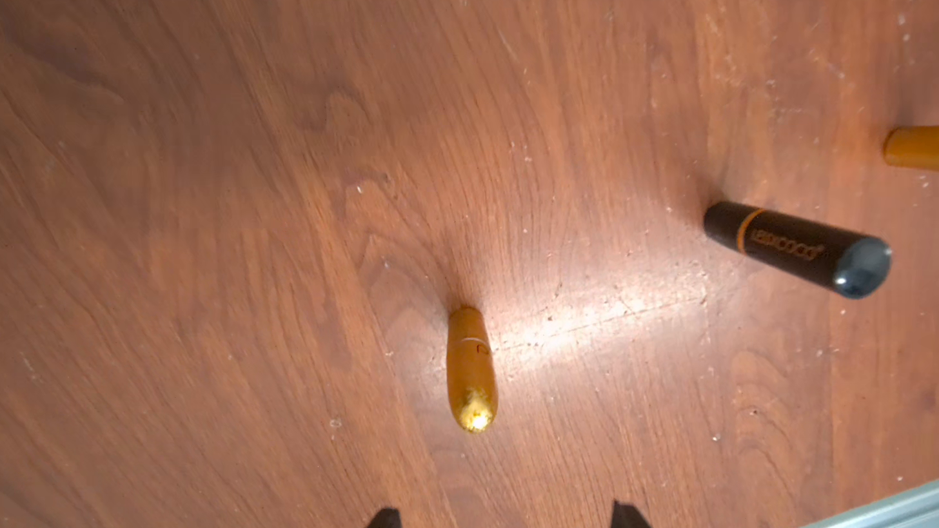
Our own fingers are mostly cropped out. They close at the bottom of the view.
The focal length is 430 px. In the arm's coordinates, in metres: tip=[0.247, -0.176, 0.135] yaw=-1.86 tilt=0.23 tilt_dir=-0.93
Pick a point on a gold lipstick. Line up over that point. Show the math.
Gold lipstick: at (469, 370)
Spot straight below the gripper: (484, 361)
Offset right in the image ≈ -0.006 m
Offset up in the image ≈ -0.002 m
Image right, in the arm's axes = (cos(yaw), sin(yaw)) = (cos(-1.86), sin(-1.86)) = (-0.285, -0.958)
Image up, in the arm's axes = (-sin(yaw), cos(yaw)) = (0.958, -0.285)
Move = offset right · image right + offset up · image up = -0.006 · (-0.285, -0.958) + (-0.002) · (0.958, -0.285) = (0.000, 0.006) m
New position = tip + move = (0.247, -0.176) + (0.000, 0.006) = (0.247, -0.170) m
Distance to move = √(0.000² + 0.006²) = 0.006 m
Lined up to begin with (within 0.02 m)? 0.006 < 0.02, so yes
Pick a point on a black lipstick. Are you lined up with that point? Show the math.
Black lipstick: at (798, 247)
Spot straight below the gripper: (484, 361)
Offset right in the image ≈ 0.114 m
Offset up in the image ≈ 0.039 m
Image right, in the arm's axes = (cos(yaw), sin(yaw)) = (cos(-1.86), sin(-1.86)) = (-0.285, -0.958)
Image up, in the arm's axes = (-sin(yaw), cos(yaw)) = (0.958, -0.285)
Move = offset right · image right + offset up · image up = 0.114 · (-0.285, -0.958) + 0.039 · (0.958, -0.285) = (0.005, -0.120) m
New position = tip + move = (0.247, -0.176) + (0.005, -0.120) = (0.252, -0.296) m
Distance to move = √(0.005² + (-0.120)²) = 0.120 m
Lined up (within 0.02 m)? 0.120 ≥ 0.02, so no
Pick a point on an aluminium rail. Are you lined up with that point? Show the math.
Aluminium rail: at (905, 519)
Spot straight below the gripper: (484, 361)
Offset right in the image ≈ 0.289 m
Offset up in the image ≈ -0.161 m
Image right, in the arm's axes = (cos(yaw), sin(yaw)) = (cos(-1.86), sin(-1.86)) = (-0.285, -0.958)
Image up, in the arm's axes = (-sin(yaw), cos(yaw)) = (0.958, -0.285)
Move = offset right · image right + offset up · image up = 0.289 · (-0.285, -0.958) + (-0.161) · (0.958, -0.285) = (-0.237, -0.231) m
New position = tip + move = (0.247, -0.176) + (-0.237, -0.231) = (0.010, -0.407) m
Distance to move = √((-0.237)² + (-0.231)²) = 0.331 m
Lined up (within 0.02 m)? 0.331 ≥ 0.02, so no
